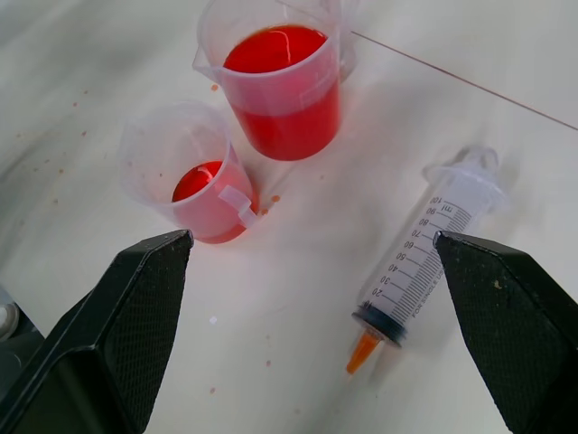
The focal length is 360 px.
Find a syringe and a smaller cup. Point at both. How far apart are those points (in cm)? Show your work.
Syringe: pixel (466, 190), depth ≈ 24.7 cm
Smaller cup: pixel (183, 136), depth ≈ 25.9 cm
Difference across the image ≈ 20.4 cm
Depth difference = 25.9 − 24.7 = 1.2 cm
Straight-line distance = √(difference across the image² + depth difference²) = √(20.4² + 1.2²) = 20.4 cm
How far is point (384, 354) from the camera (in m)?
0.236
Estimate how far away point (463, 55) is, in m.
0.320
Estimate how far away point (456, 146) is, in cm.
28.4
